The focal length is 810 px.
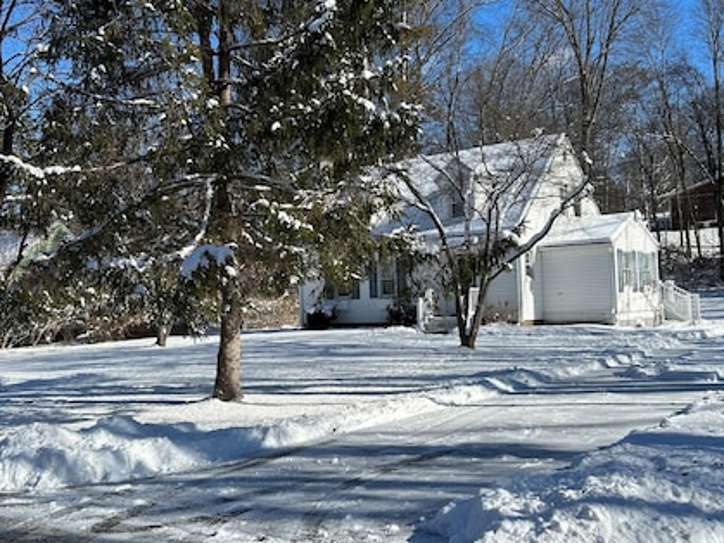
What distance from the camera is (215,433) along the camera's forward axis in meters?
10.1

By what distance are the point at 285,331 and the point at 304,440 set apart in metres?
21.2

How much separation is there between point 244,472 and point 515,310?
2241 centimetres

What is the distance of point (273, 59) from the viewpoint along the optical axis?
11180mm

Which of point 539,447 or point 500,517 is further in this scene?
point 539,447

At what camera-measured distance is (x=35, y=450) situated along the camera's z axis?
9.02m

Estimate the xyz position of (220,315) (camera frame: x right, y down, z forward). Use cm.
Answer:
(-192, 60, 1087)

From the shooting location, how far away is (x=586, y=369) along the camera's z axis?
55.1 feet

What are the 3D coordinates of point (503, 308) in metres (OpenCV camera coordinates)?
(5.08, 1.35, 29.84)

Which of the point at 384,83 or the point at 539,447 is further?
the point at 384,83

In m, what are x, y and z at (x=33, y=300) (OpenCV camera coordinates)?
(-4.38, 0.38, 10.50)

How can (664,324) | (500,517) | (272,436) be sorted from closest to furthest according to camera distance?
(500,517)
(272,436)
(664,324)

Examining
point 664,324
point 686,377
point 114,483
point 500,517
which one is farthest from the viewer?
point 664,324

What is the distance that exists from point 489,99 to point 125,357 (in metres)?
12.2

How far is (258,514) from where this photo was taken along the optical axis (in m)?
7.01

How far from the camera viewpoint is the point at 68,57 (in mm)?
11125

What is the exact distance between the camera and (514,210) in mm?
31036

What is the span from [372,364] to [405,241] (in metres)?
5.80

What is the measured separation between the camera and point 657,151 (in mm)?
58167

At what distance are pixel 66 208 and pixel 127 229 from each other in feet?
3.29

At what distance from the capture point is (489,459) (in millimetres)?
8691

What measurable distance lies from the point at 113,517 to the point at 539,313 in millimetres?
25986

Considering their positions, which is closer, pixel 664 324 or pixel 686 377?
pixel 686 377
